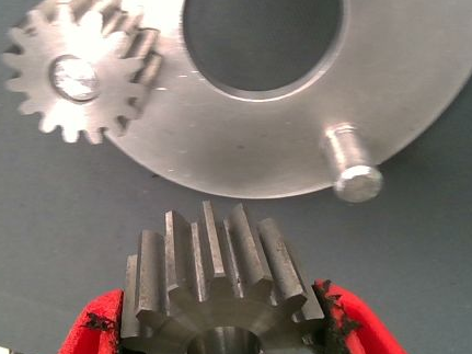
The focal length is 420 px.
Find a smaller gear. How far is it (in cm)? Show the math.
Location: (82, 56)
Edges: (27, 13), (137, 117)
Apparent size = √((137 - 27)² + (117 - 13)²) = 151 px
Actual size ≈ 3.9 cm
Distance = focal length × actual size / apparent size = 420 × 3.9 / 151 = 10.8 cm
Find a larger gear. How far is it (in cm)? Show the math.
Location: (220, 313)
Edges: (124, 299), (322, 318)
Apparent size = √((322 - 124)² + (318 - 299)²) = 199 px
Actual size ≈ 4.1 cm
Distance = focal length × actual size / apparent size = 420 × 4.1 / 199 = 8.7 cm
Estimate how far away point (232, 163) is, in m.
0.16
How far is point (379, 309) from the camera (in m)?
0.21
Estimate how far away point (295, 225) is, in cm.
18.6
